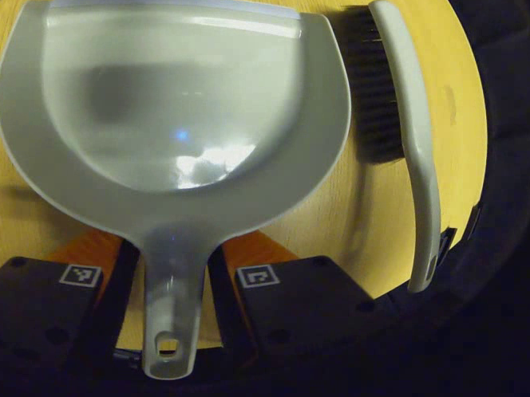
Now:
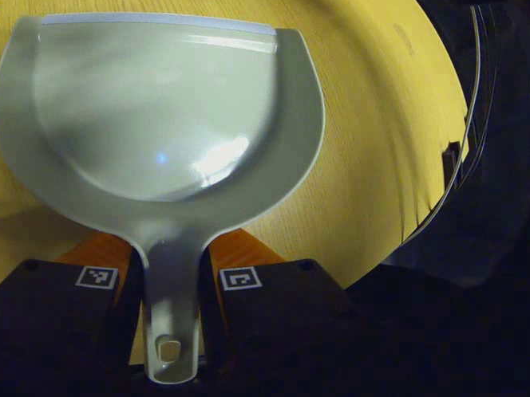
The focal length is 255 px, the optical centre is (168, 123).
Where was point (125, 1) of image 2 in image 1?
out of view
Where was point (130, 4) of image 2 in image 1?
out of view
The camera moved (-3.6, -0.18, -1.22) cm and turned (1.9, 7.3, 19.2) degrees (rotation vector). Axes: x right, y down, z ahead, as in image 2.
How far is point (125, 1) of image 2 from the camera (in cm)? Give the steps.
In image 1: out of view, so can't triangulate
Depth: about 17.9 cm
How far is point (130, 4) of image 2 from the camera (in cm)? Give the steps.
In image 1: out of view, so can't triangulate
Depth: about 17.9 cm
